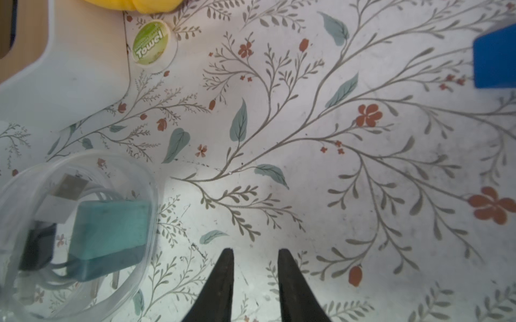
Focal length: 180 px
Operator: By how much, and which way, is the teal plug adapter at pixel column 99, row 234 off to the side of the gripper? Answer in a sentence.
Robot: The arm's lateral step to align the jaws with the teal plug adapter at pixel column 99, row 234 is 10.9 centimetres to the left.
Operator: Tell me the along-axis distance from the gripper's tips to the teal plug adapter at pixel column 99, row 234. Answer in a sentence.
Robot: The approach depth from the fingertips to the teal plug adapter at pixel column 99, row 234 is about 2.6 centimetres.
